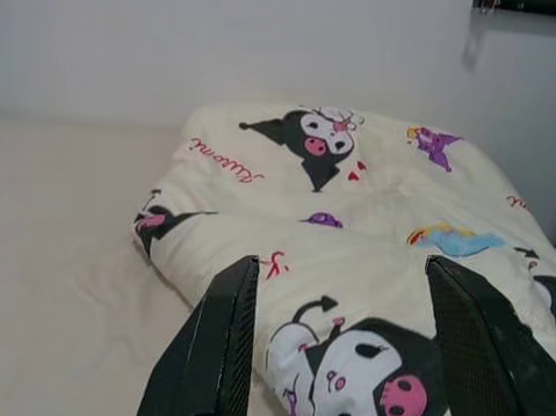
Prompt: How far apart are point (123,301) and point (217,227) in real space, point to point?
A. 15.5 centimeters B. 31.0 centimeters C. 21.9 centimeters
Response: A. 15.5 centimeters

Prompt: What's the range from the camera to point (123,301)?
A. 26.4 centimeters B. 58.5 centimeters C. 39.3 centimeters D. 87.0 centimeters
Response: B. 58.5 centimeters

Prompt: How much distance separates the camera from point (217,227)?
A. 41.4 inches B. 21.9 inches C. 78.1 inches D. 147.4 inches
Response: B. 21.9 inches

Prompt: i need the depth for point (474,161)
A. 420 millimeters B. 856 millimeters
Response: B. 856 millimeters

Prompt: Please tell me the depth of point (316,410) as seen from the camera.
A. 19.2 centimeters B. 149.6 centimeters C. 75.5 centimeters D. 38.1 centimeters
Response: D. 38.1 centimeters

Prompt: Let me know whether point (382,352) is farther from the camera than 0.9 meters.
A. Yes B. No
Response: B. No

